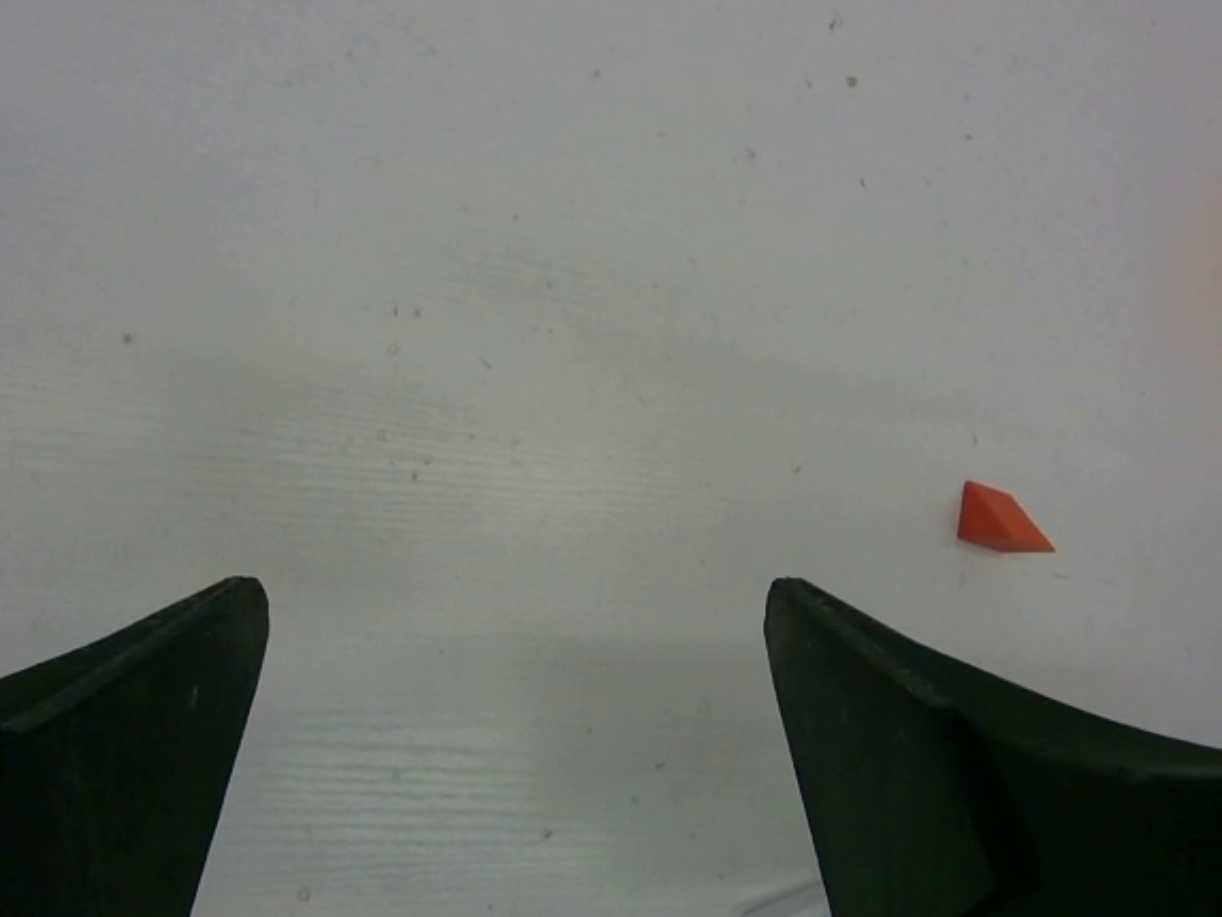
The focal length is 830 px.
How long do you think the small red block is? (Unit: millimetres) Approx. 36 mm.
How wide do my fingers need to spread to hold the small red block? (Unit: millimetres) Approx. 25 mm.
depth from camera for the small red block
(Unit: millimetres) Approx. 374 mm.
